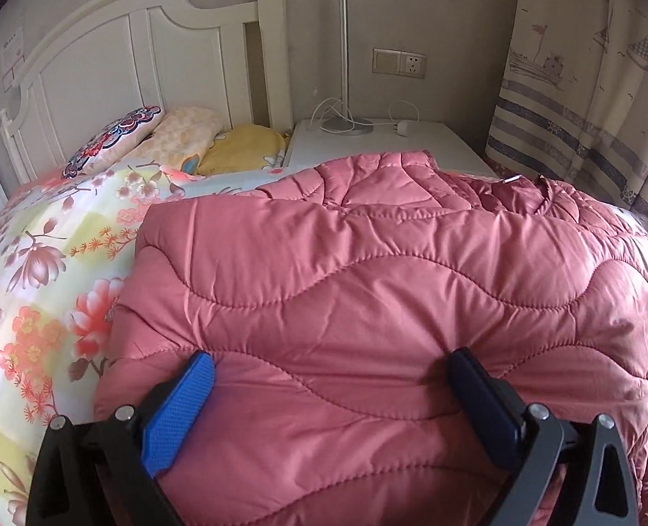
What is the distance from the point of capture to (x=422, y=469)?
0.235 ft

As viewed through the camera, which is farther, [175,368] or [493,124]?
[493,124]

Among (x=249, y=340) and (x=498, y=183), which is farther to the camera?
(x=498, y=183)

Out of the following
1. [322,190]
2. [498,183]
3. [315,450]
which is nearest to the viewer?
[315,450]

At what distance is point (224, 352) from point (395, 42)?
0.949m

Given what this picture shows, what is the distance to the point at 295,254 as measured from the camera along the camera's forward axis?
12.1cm

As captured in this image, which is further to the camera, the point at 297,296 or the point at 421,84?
the point at 421,84

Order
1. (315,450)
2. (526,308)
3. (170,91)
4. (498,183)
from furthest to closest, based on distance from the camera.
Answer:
(170,91) > (498,183) > (526,308) > (315,450)

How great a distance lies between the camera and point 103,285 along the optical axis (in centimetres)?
17.4

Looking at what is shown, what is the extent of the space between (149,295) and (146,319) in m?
0.012

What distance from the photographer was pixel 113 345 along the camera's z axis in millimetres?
102

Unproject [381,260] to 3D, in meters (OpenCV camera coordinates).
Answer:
(0.024, -0.001, 0.117)

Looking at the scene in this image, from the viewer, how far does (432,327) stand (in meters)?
0.106

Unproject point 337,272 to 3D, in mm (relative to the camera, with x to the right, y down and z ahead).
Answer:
(6, 4, 116)

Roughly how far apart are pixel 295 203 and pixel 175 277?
70 mm

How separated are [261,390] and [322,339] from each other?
0.032 m

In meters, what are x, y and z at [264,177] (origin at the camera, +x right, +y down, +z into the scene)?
(-0.060, -0.085, 0.269)

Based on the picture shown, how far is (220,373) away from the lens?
105mm

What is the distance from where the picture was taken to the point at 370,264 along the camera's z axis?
117 millimetres

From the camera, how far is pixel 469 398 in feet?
0.273

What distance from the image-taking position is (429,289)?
0.110 m

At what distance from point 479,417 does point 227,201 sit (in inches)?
5.86

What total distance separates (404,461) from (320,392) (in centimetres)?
4.1
